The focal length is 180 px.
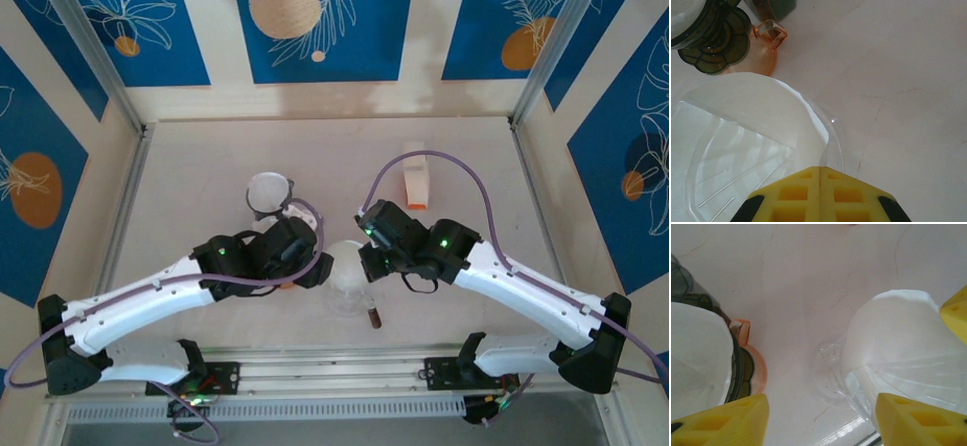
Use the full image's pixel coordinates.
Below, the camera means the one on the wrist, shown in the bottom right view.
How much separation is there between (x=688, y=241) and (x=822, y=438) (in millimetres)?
403

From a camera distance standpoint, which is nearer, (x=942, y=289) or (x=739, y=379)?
(x=739, y=379)

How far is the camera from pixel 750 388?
197 mm

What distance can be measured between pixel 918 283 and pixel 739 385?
390mm

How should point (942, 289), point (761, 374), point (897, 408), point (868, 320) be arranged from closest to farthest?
point (897, 408), point (868, 320), point (761, 374), point (942, 289)

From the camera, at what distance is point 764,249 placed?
338 mm

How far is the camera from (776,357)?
0.30 m

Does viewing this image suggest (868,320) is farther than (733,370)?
Yes

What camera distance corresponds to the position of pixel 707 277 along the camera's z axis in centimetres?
30.8

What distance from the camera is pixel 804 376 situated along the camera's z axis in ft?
0.97

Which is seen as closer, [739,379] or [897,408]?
[897,408]

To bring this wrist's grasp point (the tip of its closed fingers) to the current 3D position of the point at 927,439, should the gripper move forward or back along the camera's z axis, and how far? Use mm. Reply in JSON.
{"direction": "back", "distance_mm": 40}

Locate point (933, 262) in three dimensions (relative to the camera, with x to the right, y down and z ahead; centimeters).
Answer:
(25.2, -16.0, 39.7)

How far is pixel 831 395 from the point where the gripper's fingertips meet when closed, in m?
0.21

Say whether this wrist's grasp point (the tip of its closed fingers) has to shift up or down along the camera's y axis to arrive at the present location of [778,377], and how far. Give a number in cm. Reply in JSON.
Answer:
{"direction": "down", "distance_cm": 3.3}

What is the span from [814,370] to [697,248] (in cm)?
29.6

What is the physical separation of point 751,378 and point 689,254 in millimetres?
266

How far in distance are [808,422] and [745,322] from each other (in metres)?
0.18

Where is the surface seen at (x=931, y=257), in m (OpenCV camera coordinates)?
(0.249, -0.171, 0.399)

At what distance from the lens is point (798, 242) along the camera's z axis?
353mm

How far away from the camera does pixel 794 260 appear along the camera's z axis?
1.123ft

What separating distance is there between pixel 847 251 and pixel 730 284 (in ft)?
0.76

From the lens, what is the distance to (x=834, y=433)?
11.20 inches

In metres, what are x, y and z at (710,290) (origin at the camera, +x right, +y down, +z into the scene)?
(-0.184, -0.074, 0.304)

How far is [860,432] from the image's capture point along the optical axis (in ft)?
0.95

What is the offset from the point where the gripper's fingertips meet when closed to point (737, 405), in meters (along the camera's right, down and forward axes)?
(-0.036, -0.005, -0.016)

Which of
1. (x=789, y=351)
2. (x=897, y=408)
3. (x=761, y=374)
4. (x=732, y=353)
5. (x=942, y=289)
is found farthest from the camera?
(x=942, y=289)
